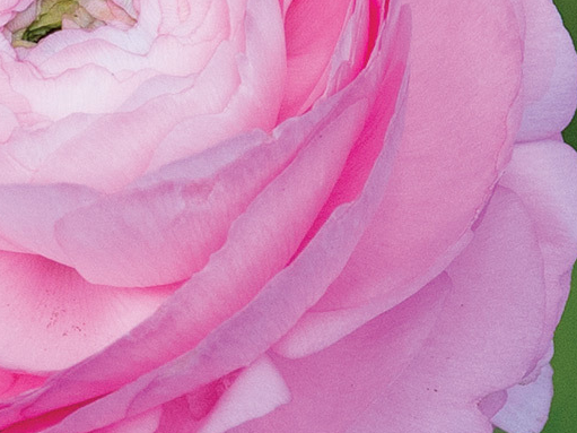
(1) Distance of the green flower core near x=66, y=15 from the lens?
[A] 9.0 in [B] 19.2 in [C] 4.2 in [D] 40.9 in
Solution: [A]
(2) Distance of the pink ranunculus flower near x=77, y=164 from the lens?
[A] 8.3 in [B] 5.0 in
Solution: [A]
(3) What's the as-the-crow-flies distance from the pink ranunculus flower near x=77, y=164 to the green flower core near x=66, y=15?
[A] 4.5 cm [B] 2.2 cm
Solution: [B]
